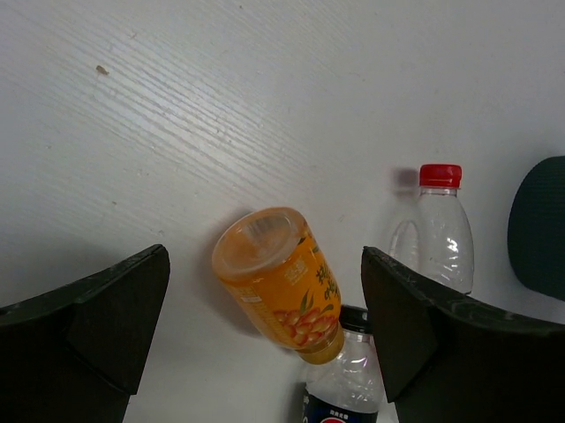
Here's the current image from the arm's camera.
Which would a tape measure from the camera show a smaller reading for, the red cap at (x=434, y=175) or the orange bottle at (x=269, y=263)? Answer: the orange bottle
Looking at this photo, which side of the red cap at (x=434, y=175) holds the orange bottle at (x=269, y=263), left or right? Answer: left
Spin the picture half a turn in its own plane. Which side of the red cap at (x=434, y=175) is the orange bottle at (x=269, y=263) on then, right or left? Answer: right
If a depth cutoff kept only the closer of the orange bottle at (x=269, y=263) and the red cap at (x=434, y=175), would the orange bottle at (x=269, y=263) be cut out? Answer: no
